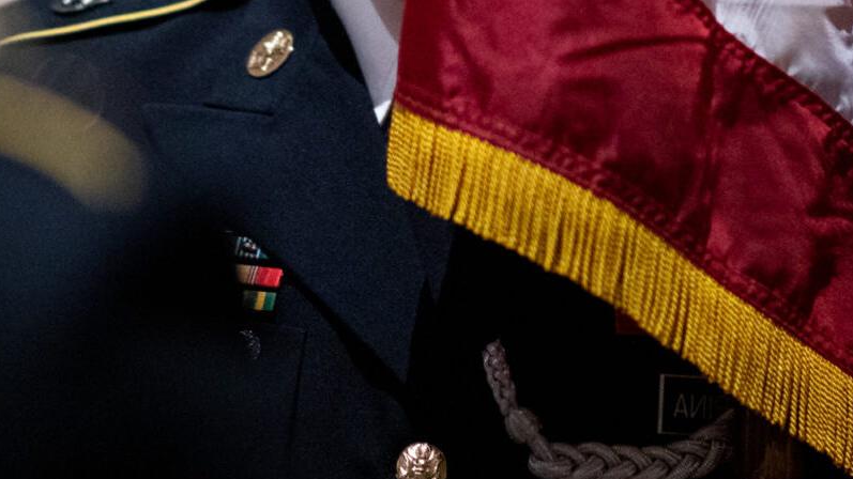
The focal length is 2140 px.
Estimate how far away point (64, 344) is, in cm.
51.9
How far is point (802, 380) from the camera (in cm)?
74.9
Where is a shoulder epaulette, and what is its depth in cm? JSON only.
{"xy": [124, 0], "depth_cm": 89.4}
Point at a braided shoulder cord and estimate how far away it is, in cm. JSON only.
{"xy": [604, 454], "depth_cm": 78.7}
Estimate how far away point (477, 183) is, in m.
0.719
